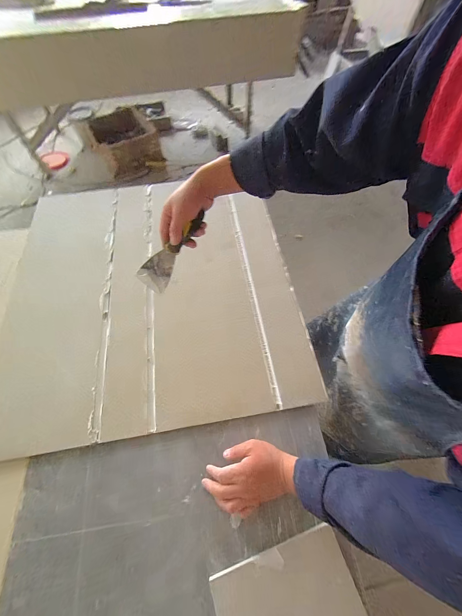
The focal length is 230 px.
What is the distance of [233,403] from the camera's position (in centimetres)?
50.8

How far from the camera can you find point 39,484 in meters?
0.44

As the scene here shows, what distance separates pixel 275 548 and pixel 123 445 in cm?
33.8

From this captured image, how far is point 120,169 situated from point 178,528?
2.70 metres

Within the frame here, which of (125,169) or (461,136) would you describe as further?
(125,169)

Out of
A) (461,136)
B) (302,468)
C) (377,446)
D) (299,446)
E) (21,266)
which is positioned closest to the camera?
(461,136)

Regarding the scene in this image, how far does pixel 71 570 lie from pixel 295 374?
66.3 cm

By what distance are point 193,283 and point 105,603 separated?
624mm

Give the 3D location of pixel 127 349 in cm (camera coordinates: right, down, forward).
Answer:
(-25.3, 10.1, 56.1)

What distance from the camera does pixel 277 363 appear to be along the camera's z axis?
803 millimetres

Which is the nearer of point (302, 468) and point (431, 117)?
point (431, 117)

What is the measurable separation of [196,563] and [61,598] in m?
0.22

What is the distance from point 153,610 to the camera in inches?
14.72

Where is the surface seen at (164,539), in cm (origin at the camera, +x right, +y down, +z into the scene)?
(-12.0, 41.4, 40.9)

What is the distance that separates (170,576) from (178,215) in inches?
25.11

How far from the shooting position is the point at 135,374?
0.54 m

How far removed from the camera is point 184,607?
1.229 feet

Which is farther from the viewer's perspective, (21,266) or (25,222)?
(25,222)

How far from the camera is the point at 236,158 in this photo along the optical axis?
1.291 ft

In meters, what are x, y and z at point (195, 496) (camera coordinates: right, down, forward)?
(-0.066, 0.357, 0.432)

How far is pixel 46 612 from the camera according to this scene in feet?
1.19

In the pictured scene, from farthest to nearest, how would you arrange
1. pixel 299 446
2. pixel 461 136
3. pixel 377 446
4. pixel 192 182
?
pixel 377 446, pixel 299 446, pixel 192 182, pixel 461 136

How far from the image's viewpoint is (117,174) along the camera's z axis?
7.388 ft
